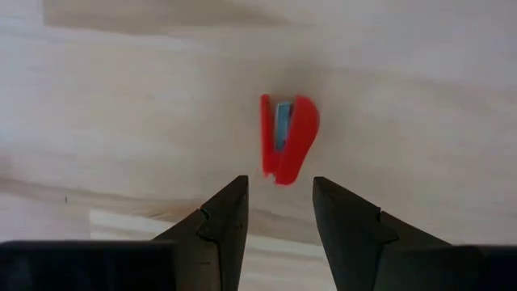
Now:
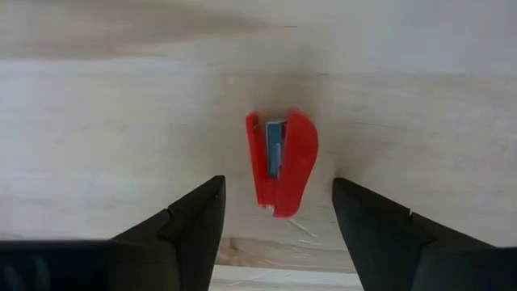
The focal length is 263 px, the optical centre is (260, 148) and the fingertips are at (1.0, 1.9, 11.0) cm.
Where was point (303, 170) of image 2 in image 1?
[303, 148]
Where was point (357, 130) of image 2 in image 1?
[352, 117]
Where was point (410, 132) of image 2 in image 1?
[396, 124]
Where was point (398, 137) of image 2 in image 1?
[386, 127]
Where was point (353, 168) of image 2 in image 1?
[345, 149]
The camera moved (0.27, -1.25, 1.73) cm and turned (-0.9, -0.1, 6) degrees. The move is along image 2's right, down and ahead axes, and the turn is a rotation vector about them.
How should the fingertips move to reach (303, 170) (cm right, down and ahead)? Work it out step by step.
Match in image 1: (303, 148)
Lens distortion: small
Corrected for the turn = (303, 148) rotated by (0.9, 0.1, -6) degrees = (303, 139)
Parallax in y = 139 − 170 = -31 px
Pixels from centre = 139 − 148 = -9 px
Depth = (focal length × move down − pixels from centre × move ahead) / parallax = (263 × (-1.25) − (-9) × 1.73) / (-31) = (-328.75 − (-15.57)) / (-31) = -313.18 / (-31) = 10.1 cm
Right of the camera = (x − centre x) × depth / focal length = (303 − 260) × 10.1 / 263 = 1.7 cm
Down from the camera = (y − centre y) × depth / focal length = (170 − 148) × 10.1 / 263 = 0.8 cm
Offset = (right, down, depth) − fingertips = (1.7, 0.8, 10.1) − (1.0, 1.9, 11.0) = (0.7, -1.1, -0.9) cm
Would closing now pinch that exact spot? maybe
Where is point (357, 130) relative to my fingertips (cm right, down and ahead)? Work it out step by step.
Match in image 1: (352, 117)
Lens distortion: small
Corrected for the turn = (352, 117) rotated by (0.9, 0.1, -6) degrees = (349, 103)
Parallax in y = 103 − 130 = -27 px
Pixels from centre = 103 − 148 = -45 px
Depth = (focal length × move down − pixels from centre × move ahead) / parallax = (263 × (-1.25) − (-45) × 1.73) / (-27) = (-328.75 − (-77.85)) / (-27) = -250.9 / (-27) = 9.3 cm
Right of the camera = (x − centre x) × depth / focal length = (357 − 260) × 9.3 / 263 = 3.4 cm
Down from the camera = (y − centre y) × depth / focal length = (130 − 148) × 9.3 / 263 = -0.6 cm
Offset = (right, down, depth) − fingertips = (3.4, -0.6, 9.3) − (1.0, 1.9, 11.0) = (2.4, -2.5, -1.7) cm
Would closing now pinch that exact spot? no
